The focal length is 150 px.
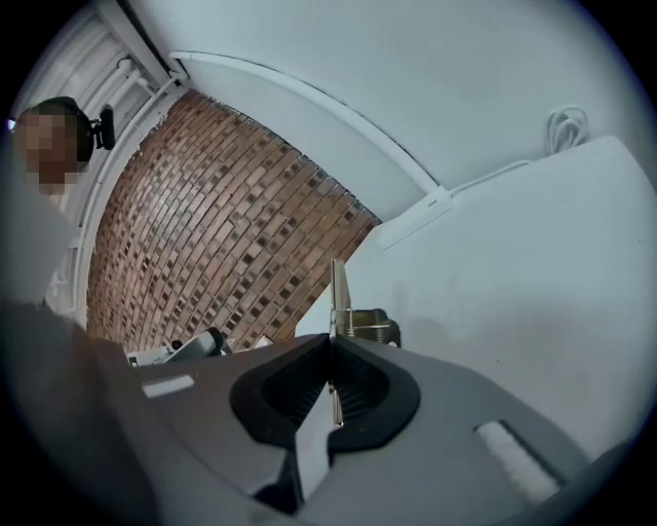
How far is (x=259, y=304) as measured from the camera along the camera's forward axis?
0.69 m

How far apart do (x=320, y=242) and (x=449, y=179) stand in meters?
0.55

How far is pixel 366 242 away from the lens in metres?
0.64

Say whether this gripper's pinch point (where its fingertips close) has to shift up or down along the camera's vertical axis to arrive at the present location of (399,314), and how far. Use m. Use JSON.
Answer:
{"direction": "down", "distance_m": 0.038}

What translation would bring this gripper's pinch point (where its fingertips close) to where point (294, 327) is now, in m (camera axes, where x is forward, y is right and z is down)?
(0.615, -0.183, 0.293)

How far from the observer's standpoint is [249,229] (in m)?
0.67

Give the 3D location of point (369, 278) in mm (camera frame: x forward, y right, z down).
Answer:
(402, 97, 56)

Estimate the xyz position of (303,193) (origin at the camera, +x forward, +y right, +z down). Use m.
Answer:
(0.697, -0.137, -0.302)

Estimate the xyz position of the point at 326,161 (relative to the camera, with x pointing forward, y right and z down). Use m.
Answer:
(0.616, -0.024, -0.418)

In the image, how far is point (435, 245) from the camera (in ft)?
0.84

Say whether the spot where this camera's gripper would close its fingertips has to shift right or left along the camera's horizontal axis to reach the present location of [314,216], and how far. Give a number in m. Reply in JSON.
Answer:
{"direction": "left", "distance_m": 0.076}

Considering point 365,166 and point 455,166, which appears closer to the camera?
point 455,166

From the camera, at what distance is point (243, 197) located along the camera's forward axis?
65.7 cm

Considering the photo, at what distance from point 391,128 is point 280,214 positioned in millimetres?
556

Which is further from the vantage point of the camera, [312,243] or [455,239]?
[312,243]

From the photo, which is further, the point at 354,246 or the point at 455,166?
the point at 354,246

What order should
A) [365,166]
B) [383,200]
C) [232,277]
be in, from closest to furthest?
[365,166], [383,200], [232,277]

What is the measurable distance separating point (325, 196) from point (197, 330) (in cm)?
98.8

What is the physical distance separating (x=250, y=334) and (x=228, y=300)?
20.6cm

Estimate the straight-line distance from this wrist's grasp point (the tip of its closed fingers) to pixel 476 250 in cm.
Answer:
22.7

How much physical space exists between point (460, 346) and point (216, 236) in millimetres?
891

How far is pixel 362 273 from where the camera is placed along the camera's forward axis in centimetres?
46.2

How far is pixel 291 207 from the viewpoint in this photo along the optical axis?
0.69 metres

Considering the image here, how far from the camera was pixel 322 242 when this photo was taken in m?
0.72

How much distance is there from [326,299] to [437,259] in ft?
1.42

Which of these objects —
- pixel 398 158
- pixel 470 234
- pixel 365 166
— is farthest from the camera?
pixel 365 166

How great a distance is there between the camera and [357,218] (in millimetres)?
738
